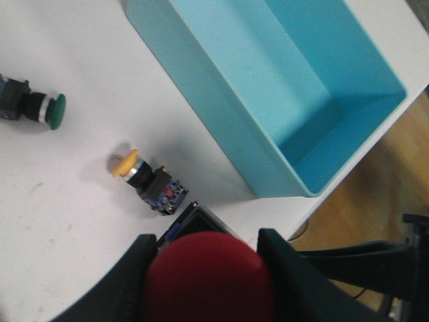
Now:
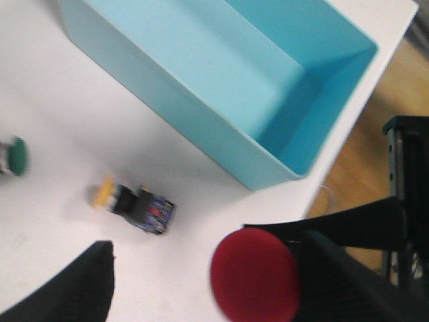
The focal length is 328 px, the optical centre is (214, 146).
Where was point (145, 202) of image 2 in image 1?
[163, 182]
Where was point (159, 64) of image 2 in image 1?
[210, 59]
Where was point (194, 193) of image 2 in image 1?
[205, 185]
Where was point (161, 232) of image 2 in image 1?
[169, 213]
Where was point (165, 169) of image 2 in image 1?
[183, 156]
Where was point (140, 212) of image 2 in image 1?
[156, 191]
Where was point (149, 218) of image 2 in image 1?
[163, 198]
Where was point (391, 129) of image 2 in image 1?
moved
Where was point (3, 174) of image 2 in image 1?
[37, 122]
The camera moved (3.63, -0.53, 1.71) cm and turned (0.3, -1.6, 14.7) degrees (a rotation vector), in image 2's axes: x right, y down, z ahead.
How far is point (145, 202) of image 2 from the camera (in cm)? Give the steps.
In image 1: (163, 182)
Lens distortion: small
With the camera's turn undone = (163, 182) rotated by (-0.3, 1.6, -14.7) degrees = (183, 194)
Parallax in x = 183 − 145 = 38 px
Pixels from centre = 183 − 214 = -31 px
Depth = (focal length × move right − pixels from centre × move ahead) ÷ parallax = (328 × 3.63 − (-31) × 1.71) ÷ 38 = (1190.64 − (-53.01)) ÷ 38 = 1243.65 ÷ 38 = 32.7 cm
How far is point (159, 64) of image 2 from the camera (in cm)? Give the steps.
In image 1: (210, 59)
Lens distortion: small
With the camera's turn undone = (210, 59) rotated by (-0.3, 1.6, -14.7) degrees = (197, 64)
Parallax in x = 197 − 159 = 38 px
Pixels from centre = 197 − 214 = -17 px
Depth = (focal length × move right − pixels from centre × move ahead) ÷ parallax = (328 × 3.63 − (-17) × 1.71) ÷ 38 = (1190.64 − (-29.07)) ÷ 38 = 1219.71 ÷ 38 = 32.1 cm
